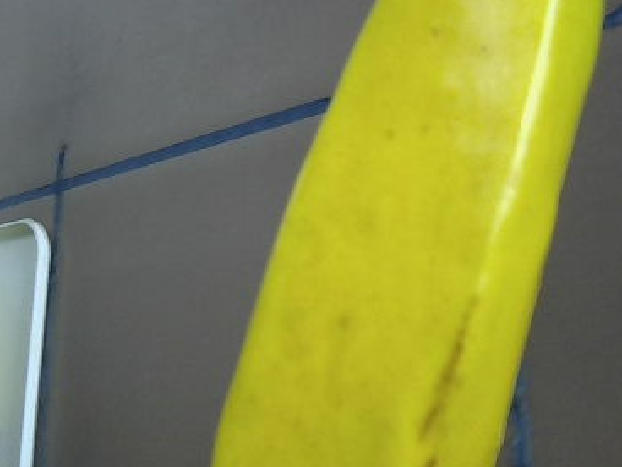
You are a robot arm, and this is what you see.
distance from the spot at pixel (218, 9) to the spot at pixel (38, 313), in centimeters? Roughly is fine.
29 centimetres

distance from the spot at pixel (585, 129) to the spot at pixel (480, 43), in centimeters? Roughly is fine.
28 centimetres

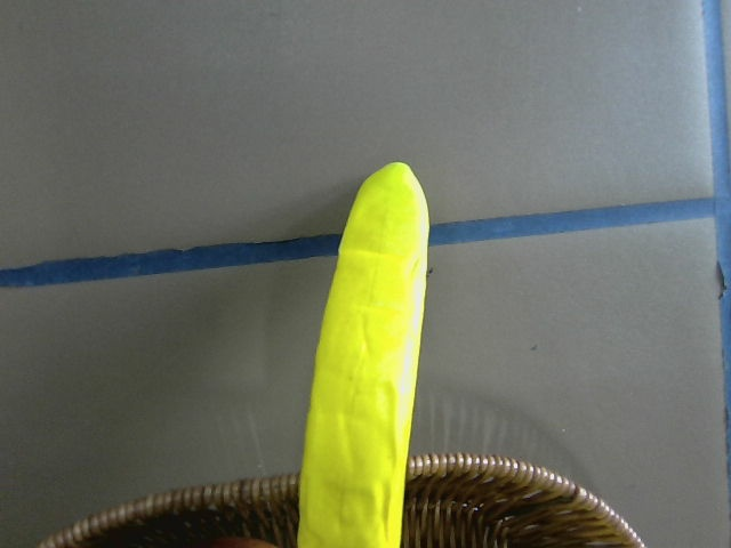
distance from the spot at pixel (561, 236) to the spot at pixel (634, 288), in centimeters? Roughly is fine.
5 centimetres

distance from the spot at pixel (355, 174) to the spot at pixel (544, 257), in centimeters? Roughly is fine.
10 centimetres

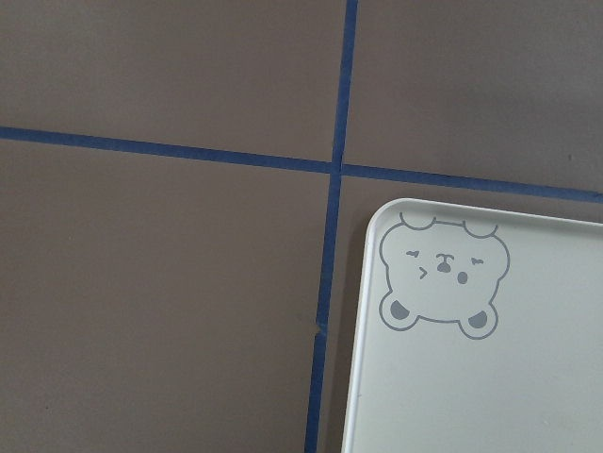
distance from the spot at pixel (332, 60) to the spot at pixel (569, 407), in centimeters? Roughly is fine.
36 centimetres

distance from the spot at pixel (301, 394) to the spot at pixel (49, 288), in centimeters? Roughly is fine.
22 centimetres

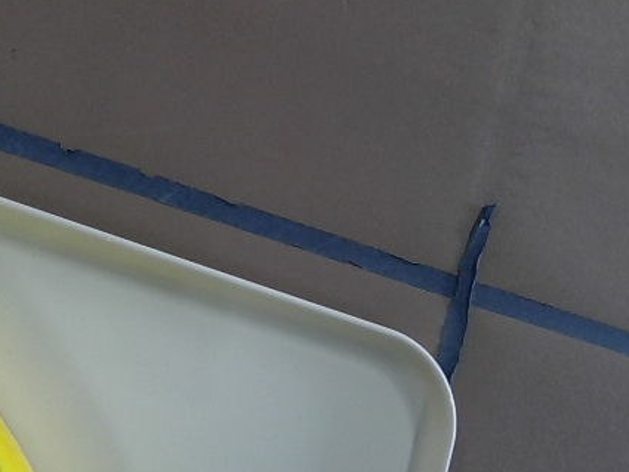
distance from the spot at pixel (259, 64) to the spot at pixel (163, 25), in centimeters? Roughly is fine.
4 centimetres

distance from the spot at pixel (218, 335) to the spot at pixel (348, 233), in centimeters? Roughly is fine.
7 centimetres

